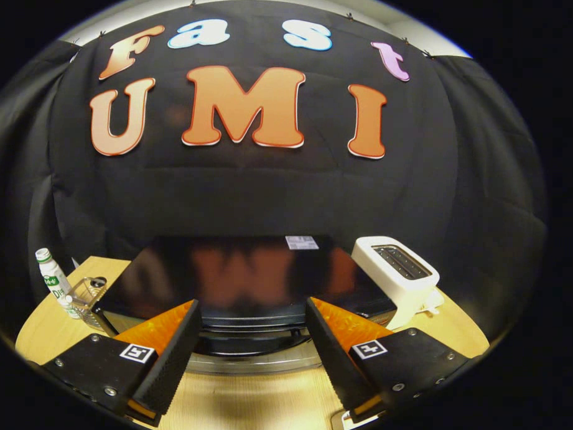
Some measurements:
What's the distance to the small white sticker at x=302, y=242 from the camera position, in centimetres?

32.9 centimetres, roughly.

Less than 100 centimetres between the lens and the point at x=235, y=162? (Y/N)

Y

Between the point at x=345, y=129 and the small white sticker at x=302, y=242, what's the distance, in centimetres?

I get 48.2 centimetres.

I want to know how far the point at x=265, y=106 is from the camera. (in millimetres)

513 millimetres from the camera.

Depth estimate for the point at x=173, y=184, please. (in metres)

Approximately 0.543 metres.

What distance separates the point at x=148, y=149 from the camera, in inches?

I'd say 19.2 inches.

